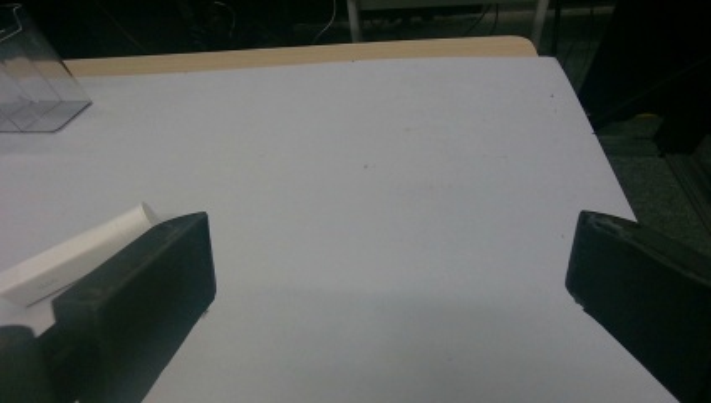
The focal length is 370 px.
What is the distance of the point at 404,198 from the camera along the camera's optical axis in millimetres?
248

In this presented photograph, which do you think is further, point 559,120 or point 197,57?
point 197,57

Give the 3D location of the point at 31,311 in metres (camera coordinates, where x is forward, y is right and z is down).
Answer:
(0.220, -0.196, 0.067)

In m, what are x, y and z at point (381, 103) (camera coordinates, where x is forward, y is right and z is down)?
(0.329, 0.024, -0.088)

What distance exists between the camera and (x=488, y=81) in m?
0.332

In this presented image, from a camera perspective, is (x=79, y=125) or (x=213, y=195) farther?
(x=79, y=125)

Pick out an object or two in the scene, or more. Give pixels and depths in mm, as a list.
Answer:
- tube [76,252]: 221 mm

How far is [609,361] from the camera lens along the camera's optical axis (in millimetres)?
165

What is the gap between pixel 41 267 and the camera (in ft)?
0.710

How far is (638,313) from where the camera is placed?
0.225 feet

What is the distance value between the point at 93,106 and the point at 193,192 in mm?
220

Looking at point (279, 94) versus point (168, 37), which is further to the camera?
point (168, 37)

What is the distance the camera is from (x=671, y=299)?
6.2 cm

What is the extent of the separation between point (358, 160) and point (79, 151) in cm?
26.3

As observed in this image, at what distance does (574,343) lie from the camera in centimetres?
17.2

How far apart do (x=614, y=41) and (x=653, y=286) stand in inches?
47.51

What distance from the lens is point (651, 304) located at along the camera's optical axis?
0.066m

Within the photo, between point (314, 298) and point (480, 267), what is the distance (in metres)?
0.095
